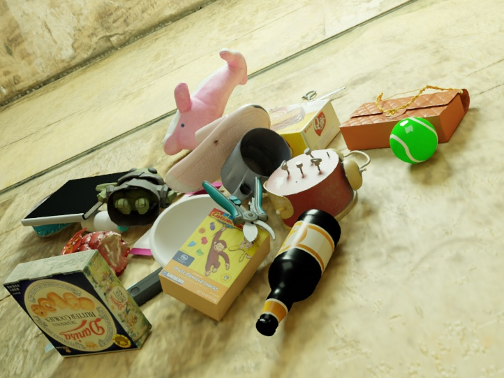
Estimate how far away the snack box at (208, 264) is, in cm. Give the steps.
Edges: (261, 228), (199, 311)
Real size ≈ 13.6 cm
Size in pixels = √((261 − 199)² + (311 − 228)²) = 104 px
Focal length ≈ 640 px
Distance = focal length × real size ÷ size in pixels = 640 × 13.6 ÷ 104 = 83.7 cm
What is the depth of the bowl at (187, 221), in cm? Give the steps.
Edges: (151, 254), (213, 199)
Real size ≈ 11.8 cm
Size in pixels = √((213 − 151)² + (254 − 199)²) = 83 px
Distance = focal length × real size ÷ size in pixels = 640 × 11.8 ÷ 83 = 91.0 cm
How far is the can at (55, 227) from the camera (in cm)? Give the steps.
Edges: (37, 204), (60, 231)
Real size ≈ 7.6 cm
Size in pixels = √((60 − 37)² + (231 − 204)²) = 35 px
Distance = focal length × real size ÷ size in pixels = 640 × 7.6 ÷ 35 = 139.0 cm
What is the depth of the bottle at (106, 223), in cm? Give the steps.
Edges: (81, 225), (127, 227)
Real size ≈ 8.6 cm
Size in pixels = √((127 − 81)² + (227 − 225)²) = 46 px
Distance = focal length × real size ÷ size in pixels = 640 × 8.6 ÷ 46 = 119.7 cm
